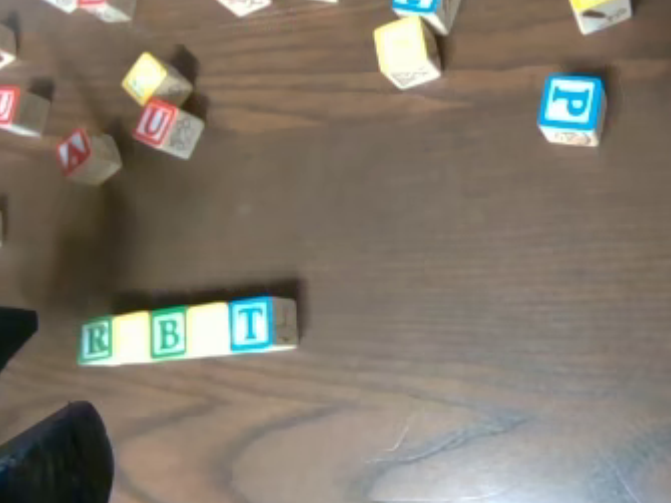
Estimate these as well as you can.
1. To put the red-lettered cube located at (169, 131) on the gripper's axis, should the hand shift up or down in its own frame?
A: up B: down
B: down
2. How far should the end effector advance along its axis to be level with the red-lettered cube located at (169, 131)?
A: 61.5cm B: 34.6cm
B: 34.6cm
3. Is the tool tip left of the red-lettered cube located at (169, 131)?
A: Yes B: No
B: No
